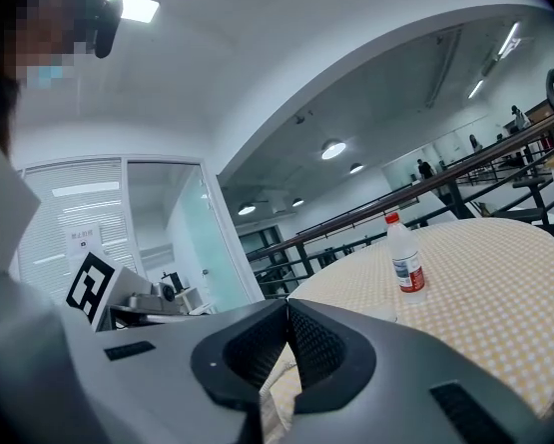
bottle position in the image = column 404, row 259
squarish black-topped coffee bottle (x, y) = Squarish black-topped coffee bottle not visible.
